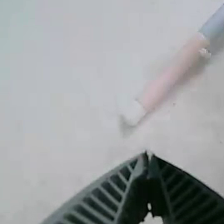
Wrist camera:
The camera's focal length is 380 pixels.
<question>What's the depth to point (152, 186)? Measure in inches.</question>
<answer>The depth is 4.9 in.</answer>
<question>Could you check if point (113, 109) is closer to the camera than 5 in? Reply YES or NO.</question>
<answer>NO</answer>
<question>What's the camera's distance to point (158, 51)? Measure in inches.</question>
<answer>I'd estimate 9.2 in.</answer>
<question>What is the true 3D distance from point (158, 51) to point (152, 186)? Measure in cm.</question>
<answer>That's roughly 12.7 cm.</answer>
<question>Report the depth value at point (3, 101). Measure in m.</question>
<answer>I'd estimate 0.267 m.</answer>
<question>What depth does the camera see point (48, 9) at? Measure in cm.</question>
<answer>It's about 29.1 cm away.</answer>
